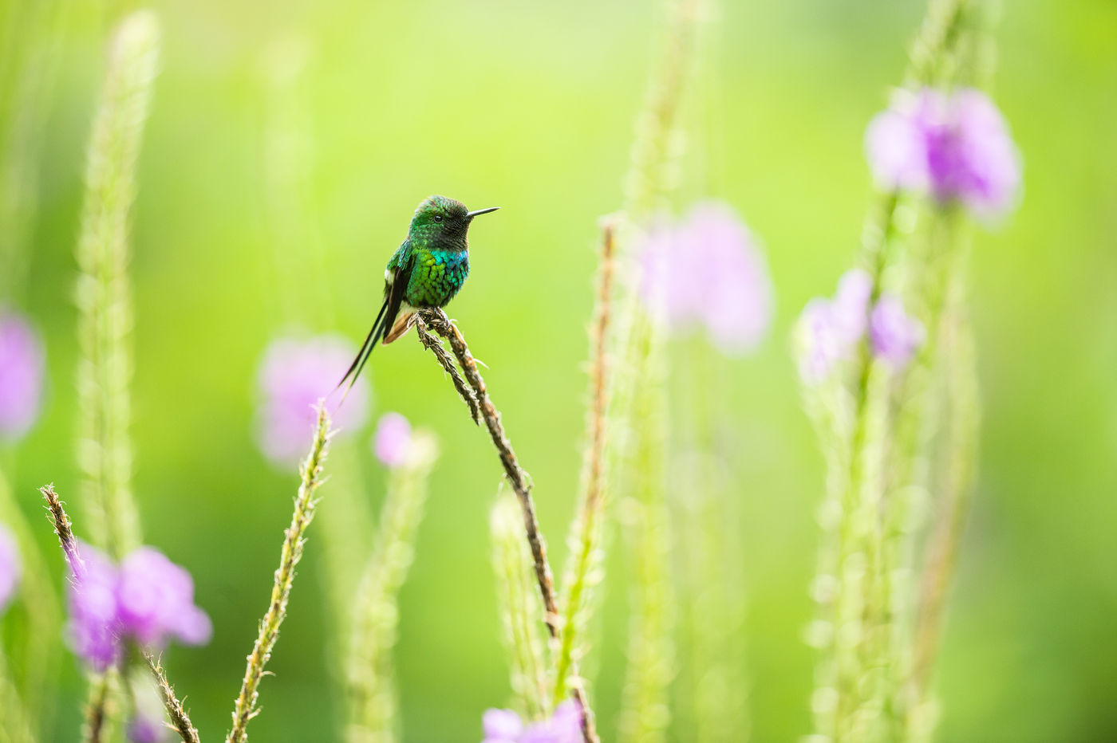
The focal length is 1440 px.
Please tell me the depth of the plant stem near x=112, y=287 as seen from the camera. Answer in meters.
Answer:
Close to 0.474 m.
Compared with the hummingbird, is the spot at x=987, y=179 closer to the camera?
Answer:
no
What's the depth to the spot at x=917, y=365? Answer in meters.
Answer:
The camera is 0.514 m from the spot at x=917, y=365.
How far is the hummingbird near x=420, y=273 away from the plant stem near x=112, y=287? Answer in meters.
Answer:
My estimate is 0.110 m.
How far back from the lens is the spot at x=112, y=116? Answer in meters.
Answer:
Close to 0.462 m.
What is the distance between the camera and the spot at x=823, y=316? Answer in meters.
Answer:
The camera is 0.528 m from the spot at x=823, y=316.
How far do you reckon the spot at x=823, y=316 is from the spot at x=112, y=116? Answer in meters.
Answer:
Just about 0.256 m.
